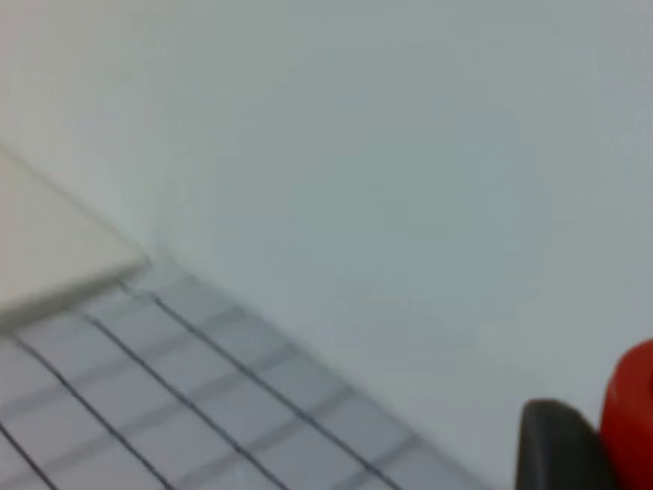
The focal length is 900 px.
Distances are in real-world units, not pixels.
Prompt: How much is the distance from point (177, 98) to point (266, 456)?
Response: 21.7cm.

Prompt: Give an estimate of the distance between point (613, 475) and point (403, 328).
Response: 34.2cm.

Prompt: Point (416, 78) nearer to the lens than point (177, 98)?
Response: Yes.

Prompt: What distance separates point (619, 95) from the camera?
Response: 31.5cm.

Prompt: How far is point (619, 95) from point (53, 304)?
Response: 38.7cm.

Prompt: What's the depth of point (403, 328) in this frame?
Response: 43.5cm.

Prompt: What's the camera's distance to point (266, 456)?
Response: 44.4cm.

